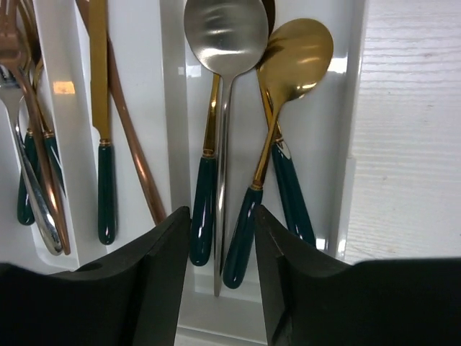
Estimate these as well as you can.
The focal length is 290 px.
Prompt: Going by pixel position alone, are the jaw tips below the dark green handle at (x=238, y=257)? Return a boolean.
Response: False.

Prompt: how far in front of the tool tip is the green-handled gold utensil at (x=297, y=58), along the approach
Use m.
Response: 0.070 meters.

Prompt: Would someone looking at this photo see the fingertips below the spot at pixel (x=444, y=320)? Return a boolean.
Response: False.

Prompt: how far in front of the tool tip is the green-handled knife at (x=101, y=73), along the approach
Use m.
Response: 0.096 meters.

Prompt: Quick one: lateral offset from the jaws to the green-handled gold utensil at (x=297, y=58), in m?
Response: Right by 0.042 meters.

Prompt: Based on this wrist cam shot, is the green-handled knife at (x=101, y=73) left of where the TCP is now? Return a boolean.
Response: True

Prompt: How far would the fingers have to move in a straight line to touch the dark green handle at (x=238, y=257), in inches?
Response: 2.6 inches.

